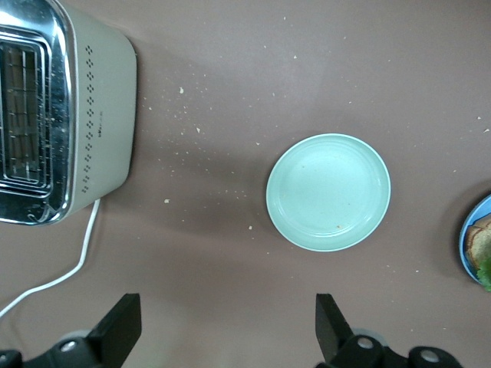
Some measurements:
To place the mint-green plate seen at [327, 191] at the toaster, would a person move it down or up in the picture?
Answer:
Up.
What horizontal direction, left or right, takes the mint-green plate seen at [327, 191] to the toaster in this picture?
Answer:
Left.
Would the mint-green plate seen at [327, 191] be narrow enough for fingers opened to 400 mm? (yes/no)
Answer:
Yes.
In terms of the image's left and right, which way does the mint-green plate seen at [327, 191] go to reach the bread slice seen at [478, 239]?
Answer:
Right.
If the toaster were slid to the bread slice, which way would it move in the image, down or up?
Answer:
Down.
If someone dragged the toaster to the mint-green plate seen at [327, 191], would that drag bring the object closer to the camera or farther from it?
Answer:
Farther.
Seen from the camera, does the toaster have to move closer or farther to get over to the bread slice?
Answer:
Farther.
